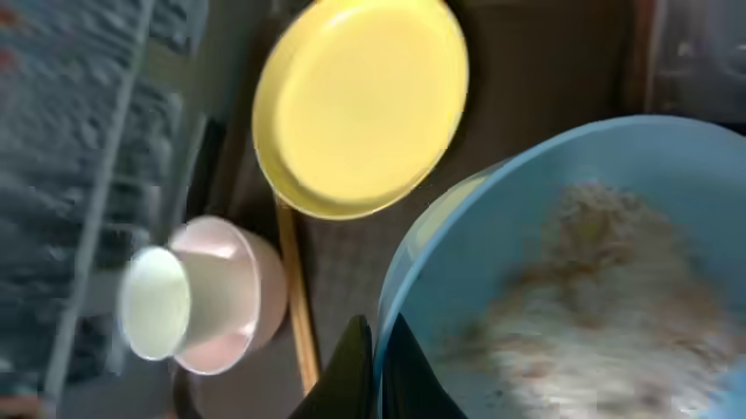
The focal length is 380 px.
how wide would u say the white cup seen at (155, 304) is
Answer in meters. 0.063 m
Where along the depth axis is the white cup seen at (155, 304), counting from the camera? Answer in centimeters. 25.8 cm
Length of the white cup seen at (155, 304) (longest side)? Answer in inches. 3.9 in
